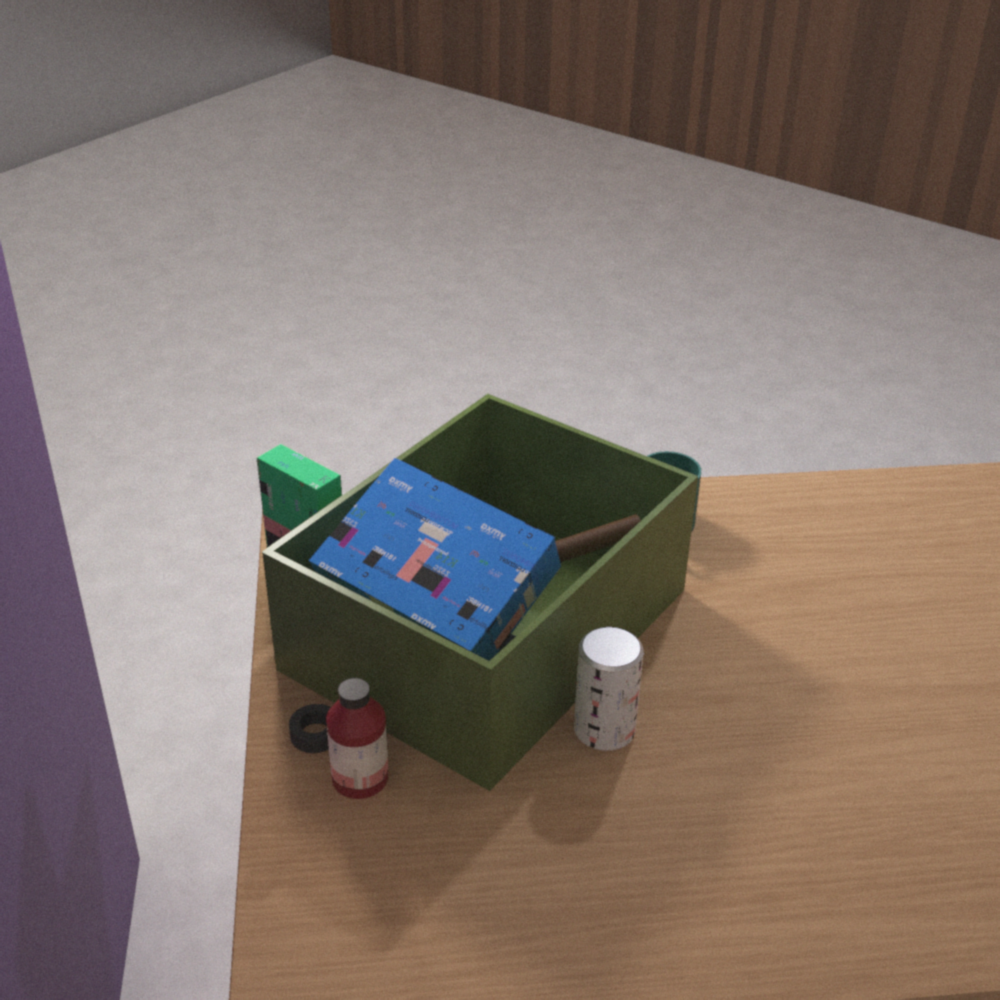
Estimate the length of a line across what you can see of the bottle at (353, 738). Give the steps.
Physical span ≈ 5.6 cm
Endpoints: (328, 741), (385, 736)
Span in pixels = sqrt((385 - 328)^2 + (741 - 736)^2) = 57 px
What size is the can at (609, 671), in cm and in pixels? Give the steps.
Physical span ≈ 13.3 cm
Endpoints: (604, 750), (612, 628)
Span in pixels = sqrt((612 - 604)^2 + (750 - 628)^2) = 122 px
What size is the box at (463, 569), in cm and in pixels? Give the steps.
Physical span ≈ 22.3 cm
Endpoints: (350, 511), (531, 604)
Span in pixels = sqrt((531 - 350)^2 + (604 - 511)^2) = 203 px
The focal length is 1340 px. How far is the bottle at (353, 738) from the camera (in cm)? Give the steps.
Distance from the camera = focal length * physical span / span in pixels = 1340 * 5.6 / 57 = 131.6 cm
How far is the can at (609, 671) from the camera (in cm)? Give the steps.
Distance from the camera = focal length * physical span / span in pixels = 1340 * 13.3 / 122 = 146.1 cm
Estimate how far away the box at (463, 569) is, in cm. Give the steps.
Distance from the camera = focal length * physical span / span in pixels = 1340 * 22.3 / 203 = 147.2 cm
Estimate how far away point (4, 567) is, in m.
1.489
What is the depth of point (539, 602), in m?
1.608
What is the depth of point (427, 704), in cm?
136.3
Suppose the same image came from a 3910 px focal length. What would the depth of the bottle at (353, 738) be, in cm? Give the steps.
Distance from the camera = focal length * physical span / span in pixels = 3910 * 5.6 / 57 = 384.1 cm
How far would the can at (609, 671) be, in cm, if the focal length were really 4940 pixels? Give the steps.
Distance from the camera = focal length * physical span / span in pixels = 4940 * 13.3 / 122 = 538.5 cm
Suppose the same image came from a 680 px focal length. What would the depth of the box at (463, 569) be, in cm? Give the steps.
Distance from the camera = focal length * physical span / span in pixels = 680 * 22.3 / 203 = 74.7 cm
